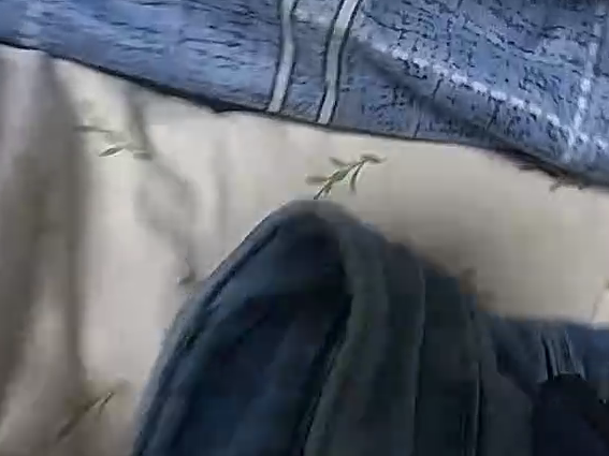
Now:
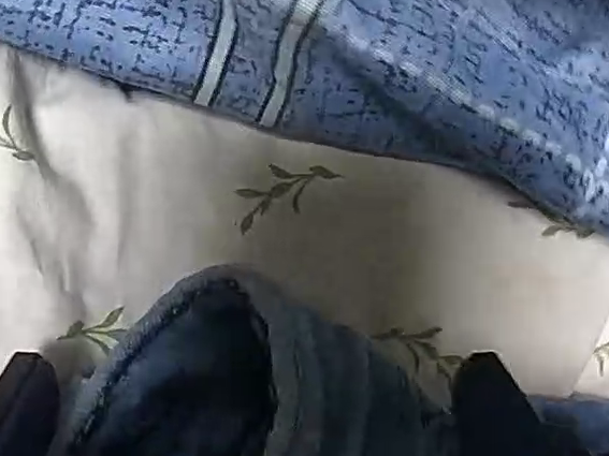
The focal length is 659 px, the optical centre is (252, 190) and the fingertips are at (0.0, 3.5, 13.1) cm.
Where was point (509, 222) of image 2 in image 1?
[521, 184]
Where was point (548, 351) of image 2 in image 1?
[571, 293]
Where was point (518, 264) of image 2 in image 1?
[534, 220]
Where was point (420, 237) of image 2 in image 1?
[453, 205]
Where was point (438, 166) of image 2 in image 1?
[460, 145]
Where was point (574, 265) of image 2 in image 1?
[581, 216]
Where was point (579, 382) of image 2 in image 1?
[598, 316]
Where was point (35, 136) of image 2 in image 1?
[150, 144]
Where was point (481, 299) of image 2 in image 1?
[507, 247]
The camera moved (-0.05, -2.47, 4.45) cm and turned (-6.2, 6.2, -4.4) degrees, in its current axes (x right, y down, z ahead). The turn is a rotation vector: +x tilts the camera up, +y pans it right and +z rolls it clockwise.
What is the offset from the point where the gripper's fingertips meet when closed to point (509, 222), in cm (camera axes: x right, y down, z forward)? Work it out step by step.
Same point in image 1: (521, 184)
Lens distortion: noticeable, but triangulation still works here
Corrected for the turn = (521, 184) rotated by (6.2, -6.2, 4.4) degrees = (445, 131)
Shift in y = 131 - 222 = -91 px
Pixels from centre = 131 - 190 = -59 px
Depth = (focal length × move down - pixels from centre × move ahead) / shift = (659 × (-2.47) - (-59) × 4.45) / (-91) = (-1627.73 - (-262.55)) / (-91) = -1365.18 / (-91) = 15.0 cm
Right of the camera ≈ 6.2 cm
Down from the camera ≈ 0.8 cm
From the fingertips = (right, down, depth) - fingertips = (6.2, 0.8, 15.0) - (0.0, 3.5, 13.1) = (6.2, -2.7, 1.9) cm
Would the fingertips close on that exact spot? no
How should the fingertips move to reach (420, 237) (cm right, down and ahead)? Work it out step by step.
Same point in image 1: (453, 205)
Lens distortion: small
Corrected for the turn = (453, 205) rotated by (6.2, -6.2, 4.4) degrees = (379, 146)
Shift in y = 146 - 237 = -91 px
Pixels from centre = 146 - 190 = -44 px
Depth = (focal length × move down - pixels from centre × move ahead) / shift = (659 × (-2.47) - (-44) × 4.45) / (-91) = (-1627.73 - (-195.8)) / (-91) = -1431.93 / (-91) = 15.7 cm
Right of the camera = (x - centre x) × depth / focal length = (420 - 252) × 15.7 / 659 = 4.0 cm
Down from the camera = (y - centre y) × depth / focal length = (237 - 190) × 15.7 / 659 = 1.1 cm
From the fingertips = (right, down, depth) - fingertips = (4.0, 1.1, 15.7) - (0.0, 3.5, 13.1) = (4.0, -2.4, 2.6) cm
Would the fingertips close on that exact spot? no
